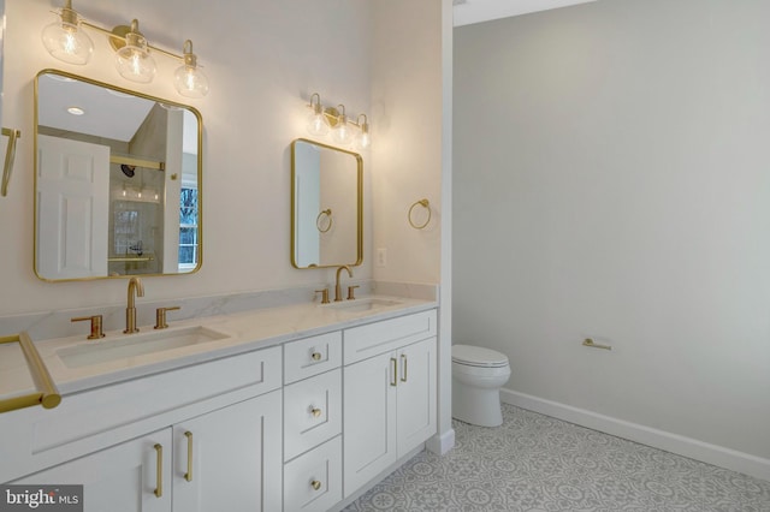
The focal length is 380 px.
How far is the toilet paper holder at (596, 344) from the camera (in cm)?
258.4
